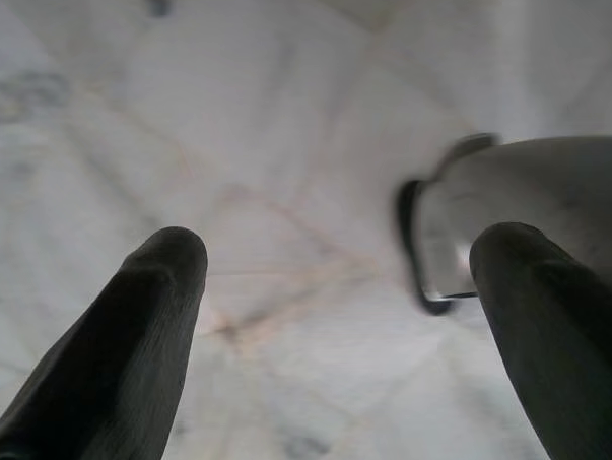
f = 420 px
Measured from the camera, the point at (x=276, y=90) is 58.0 cm away.
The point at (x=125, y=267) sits 7.9 cm from the camera.
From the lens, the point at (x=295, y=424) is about 64.2 cm away.
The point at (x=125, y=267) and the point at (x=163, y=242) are 1.3 cm apart.
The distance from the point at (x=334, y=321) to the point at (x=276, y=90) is 33.9 cm.
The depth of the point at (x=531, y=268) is 7.7 cm.
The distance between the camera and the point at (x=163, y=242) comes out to 9.0 cm.
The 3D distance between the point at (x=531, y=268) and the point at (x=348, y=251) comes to 50.4 cm.
